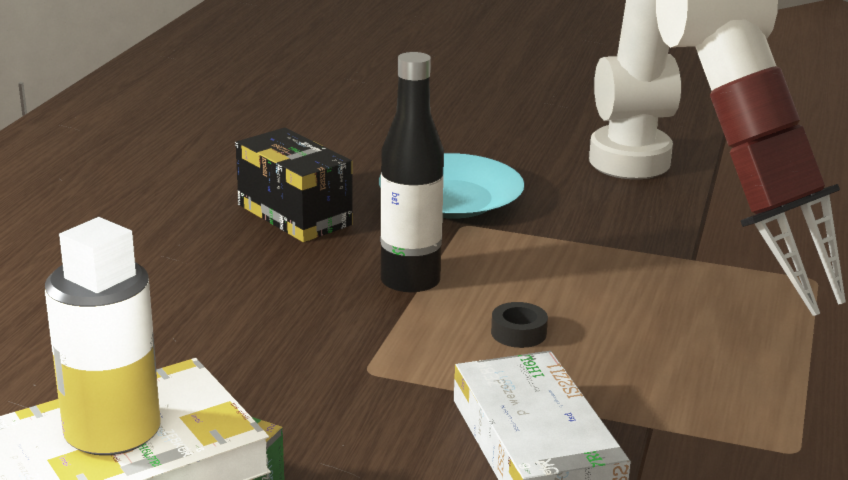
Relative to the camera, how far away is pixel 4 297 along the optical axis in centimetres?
128.4

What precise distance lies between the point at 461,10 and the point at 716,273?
0.918m

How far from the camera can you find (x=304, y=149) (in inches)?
56.21

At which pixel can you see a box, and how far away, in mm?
[294,183], 1380 mm

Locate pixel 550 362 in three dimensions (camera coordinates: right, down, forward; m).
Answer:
(0.107, 0.103, 1.127)

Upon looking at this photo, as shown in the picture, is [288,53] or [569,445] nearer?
[569,445]

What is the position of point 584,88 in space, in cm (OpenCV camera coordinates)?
(22.1, -20.8, 183.4)

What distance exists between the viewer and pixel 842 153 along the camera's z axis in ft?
11.981

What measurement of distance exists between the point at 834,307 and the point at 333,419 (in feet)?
6.609

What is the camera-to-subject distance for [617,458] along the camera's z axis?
1.007 m

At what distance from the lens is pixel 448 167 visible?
155.2 centimetres

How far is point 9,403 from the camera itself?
3.685 ft

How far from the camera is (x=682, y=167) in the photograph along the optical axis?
1597 millimetres

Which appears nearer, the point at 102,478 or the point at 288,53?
the point at 102,478

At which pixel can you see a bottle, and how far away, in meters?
(412, 184), 1.256 meters

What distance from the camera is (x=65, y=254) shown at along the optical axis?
0.854 metres

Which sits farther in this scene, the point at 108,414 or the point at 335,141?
the point at 335,141

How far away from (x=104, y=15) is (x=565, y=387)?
103.70 inches

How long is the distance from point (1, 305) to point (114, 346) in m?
0.459
